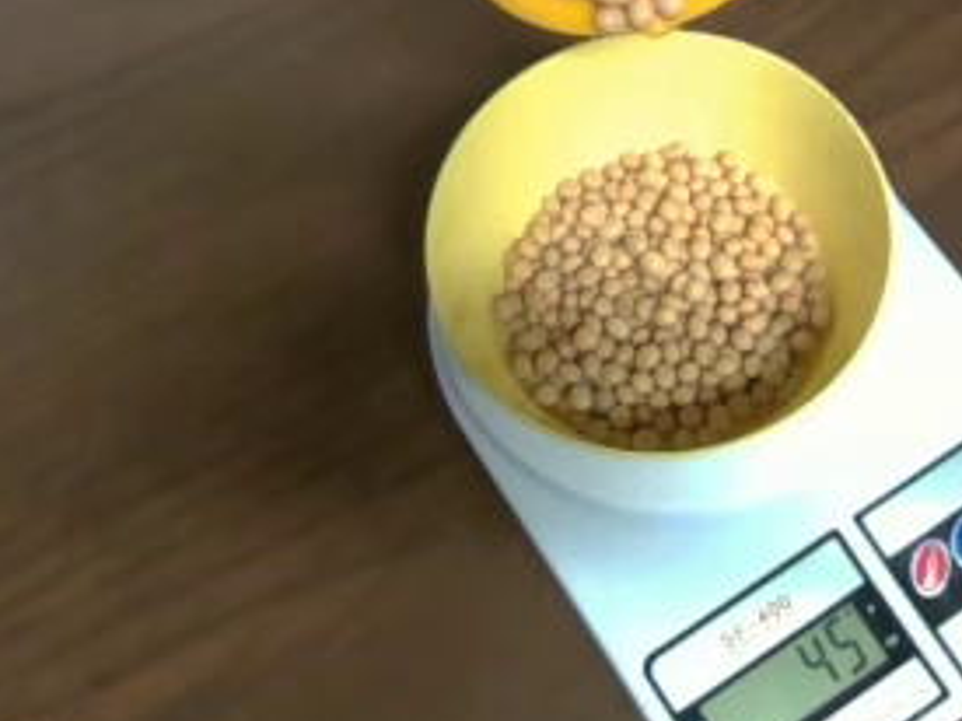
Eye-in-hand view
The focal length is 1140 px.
<question>Which way should the wrist camera pan, right or left, to bring the white scale at (816,621) to the middle of the image?</question>
<answer>right</answer>
<question>If this photo were printed on thin paper and viewed from the printed side, on which side would the white scale at (816,621) be: left or right?</question>
<answer>right</answer>
